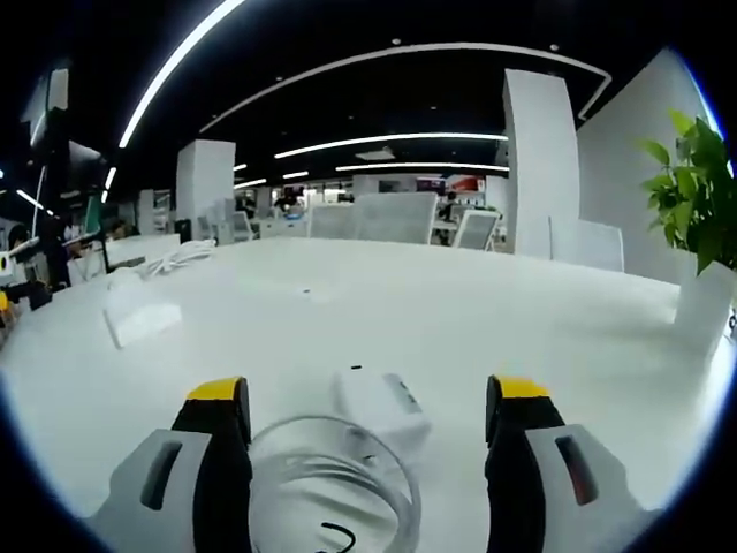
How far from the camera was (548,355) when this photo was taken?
182 millimetres

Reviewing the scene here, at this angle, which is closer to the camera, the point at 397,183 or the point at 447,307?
the point at 447,307

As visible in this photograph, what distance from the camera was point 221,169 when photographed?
4.110 meters

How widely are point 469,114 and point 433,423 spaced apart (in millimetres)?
4194

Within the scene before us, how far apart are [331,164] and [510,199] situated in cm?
355.6

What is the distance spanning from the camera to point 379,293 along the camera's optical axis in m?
0.360

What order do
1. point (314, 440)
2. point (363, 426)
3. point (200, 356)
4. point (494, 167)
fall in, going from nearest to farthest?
point (363, 426)
point (314, 440)
point (200, 356)
point (494, 167)

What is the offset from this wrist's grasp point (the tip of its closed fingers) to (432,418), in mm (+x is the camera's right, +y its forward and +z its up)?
(31, 6, -37)

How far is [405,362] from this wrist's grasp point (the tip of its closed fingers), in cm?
7.5

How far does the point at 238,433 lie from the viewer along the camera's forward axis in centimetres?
6.1

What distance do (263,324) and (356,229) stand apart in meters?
0.950

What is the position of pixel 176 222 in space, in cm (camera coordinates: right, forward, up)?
(-393.6, 381.9, 108.8)

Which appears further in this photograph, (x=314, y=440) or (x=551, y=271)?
(x=551, y=271)

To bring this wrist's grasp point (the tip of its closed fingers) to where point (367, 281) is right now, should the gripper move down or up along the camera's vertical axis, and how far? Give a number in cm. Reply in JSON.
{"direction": "up", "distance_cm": 4.5}

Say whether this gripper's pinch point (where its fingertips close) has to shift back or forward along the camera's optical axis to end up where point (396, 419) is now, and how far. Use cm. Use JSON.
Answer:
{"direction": "back", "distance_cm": 4.3}

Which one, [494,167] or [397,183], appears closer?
[494,167]

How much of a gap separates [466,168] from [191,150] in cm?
557.4

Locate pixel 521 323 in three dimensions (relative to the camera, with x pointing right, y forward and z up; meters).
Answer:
(0.190, 0.253, -0.059)

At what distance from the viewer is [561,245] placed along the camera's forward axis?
6.153 feet

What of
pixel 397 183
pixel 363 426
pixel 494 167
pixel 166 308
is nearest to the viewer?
pixel 363 426

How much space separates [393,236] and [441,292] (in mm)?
684

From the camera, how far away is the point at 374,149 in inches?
179.24

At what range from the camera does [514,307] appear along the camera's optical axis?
0.985 feet

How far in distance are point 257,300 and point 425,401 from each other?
10.65 inches

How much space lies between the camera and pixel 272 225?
2880 millimetres

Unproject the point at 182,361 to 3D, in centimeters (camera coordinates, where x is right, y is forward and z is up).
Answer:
(-17.3, 16.9, -8.0)

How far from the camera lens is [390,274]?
1.506 ft
